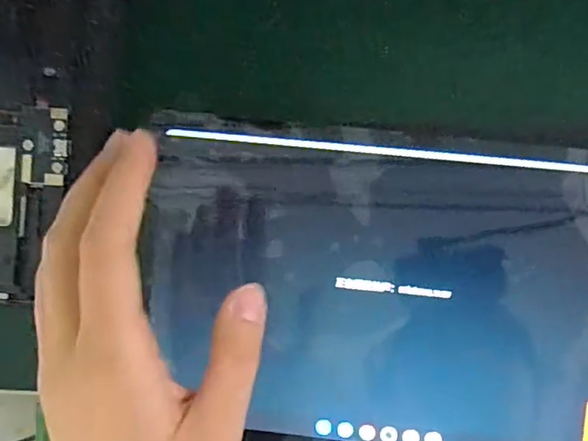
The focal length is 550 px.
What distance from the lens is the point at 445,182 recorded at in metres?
0.246

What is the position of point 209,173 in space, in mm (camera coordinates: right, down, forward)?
(-37, -20, 269)

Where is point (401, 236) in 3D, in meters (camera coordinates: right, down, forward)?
(0.050, 0.007, 0.247)

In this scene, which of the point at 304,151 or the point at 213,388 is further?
the point at 304,151

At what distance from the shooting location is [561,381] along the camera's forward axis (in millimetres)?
226

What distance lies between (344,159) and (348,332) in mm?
80

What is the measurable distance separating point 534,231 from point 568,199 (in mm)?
20

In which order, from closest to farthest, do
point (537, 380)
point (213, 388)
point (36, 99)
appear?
point (213, 388) < point (537, 380) < point (36, 99)

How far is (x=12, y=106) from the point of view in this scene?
0.982 feet

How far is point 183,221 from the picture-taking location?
0.269m

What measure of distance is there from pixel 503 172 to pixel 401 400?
115 millimetres

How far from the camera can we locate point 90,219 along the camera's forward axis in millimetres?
189

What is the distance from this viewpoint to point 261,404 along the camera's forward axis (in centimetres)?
24.8

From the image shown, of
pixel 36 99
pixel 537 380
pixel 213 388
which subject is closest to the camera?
pixel 213 388

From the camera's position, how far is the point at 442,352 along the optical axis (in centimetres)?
23.9

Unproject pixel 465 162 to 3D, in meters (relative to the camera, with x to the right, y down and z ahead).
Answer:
(0.079, -0.026, 0.245)

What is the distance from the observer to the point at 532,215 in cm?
23.6

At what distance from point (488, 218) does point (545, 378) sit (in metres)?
0.078

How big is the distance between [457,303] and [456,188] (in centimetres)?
5.3

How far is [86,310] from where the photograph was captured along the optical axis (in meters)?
0.180

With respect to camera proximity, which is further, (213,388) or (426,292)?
(426,292)

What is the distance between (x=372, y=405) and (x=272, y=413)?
0.151 ft

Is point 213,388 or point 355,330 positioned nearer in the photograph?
point 213,388
